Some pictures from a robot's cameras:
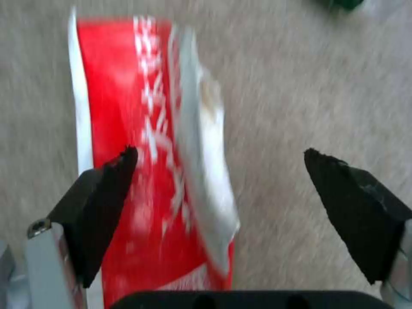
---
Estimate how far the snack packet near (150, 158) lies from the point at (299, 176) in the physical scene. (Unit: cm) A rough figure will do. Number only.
14
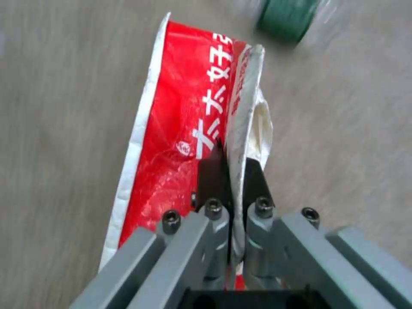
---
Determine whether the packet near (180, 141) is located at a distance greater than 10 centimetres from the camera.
Yes
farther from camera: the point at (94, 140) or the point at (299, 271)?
point at (94, 140)
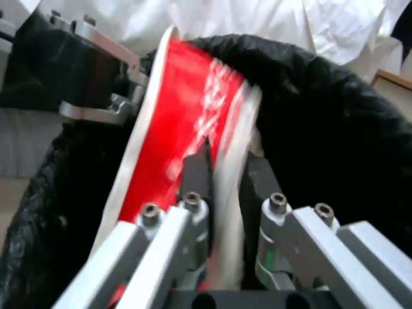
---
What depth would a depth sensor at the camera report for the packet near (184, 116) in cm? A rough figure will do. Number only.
15
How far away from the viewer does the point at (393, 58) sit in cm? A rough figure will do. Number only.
85
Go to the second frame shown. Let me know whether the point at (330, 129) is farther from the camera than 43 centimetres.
No
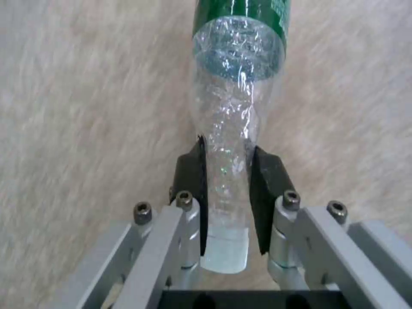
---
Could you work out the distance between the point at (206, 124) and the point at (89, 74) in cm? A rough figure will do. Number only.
11
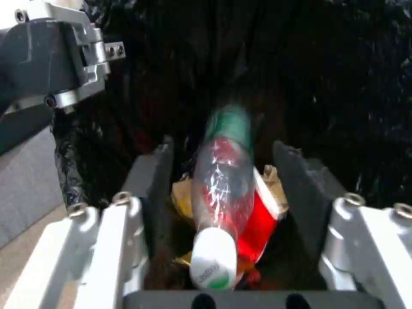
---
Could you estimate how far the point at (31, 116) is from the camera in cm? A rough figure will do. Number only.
44
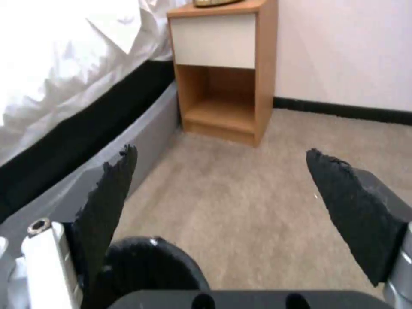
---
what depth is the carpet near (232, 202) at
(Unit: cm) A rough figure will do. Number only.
75
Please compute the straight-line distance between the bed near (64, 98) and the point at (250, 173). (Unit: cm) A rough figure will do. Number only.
65
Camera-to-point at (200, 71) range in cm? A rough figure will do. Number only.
112
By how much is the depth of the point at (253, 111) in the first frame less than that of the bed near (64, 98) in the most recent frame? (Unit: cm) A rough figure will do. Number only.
38
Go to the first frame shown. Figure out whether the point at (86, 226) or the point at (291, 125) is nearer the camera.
point at (86, 226)
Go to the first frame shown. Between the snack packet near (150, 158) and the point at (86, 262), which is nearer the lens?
point at (86, 262)
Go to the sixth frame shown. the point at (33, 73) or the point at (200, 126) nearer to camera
point at (33, 73)
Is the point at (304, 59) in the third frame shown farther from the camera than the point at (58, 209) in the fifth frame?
No
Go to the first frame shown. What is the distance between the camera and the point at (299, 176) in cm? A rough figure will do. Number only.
19
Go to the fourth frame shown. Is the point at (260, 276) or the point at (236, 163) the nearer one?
point at (236, 163)
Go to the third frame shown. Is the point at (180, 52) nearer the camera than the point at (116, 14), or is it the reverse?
point at (180, 52)
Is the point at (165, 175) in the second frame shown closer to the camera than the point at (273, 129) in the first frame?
Yes
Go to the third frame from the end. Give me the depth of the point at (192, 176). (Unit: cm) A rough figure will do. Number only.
10
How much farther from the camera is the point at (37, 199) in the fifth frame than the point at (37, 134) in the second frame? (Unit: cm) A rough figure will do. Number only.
38
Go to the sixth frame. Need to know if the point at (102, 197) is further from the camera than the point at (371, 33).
No
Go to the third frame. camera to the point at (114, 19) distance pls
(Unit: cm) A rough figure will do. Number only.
39
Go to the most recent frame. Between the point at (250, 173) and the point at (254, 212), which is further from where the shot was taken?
point at (250, 173)
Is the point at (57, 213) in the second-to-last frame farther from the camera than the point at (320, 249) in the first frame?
Yes
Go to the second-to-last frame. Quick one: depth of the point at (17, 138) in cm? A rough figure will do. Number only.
44
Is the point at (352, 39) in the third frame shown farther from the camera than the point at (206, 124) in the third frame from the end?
Yes
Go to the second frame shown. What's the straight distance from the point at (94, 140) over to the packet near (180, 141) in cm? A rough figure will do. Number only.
7
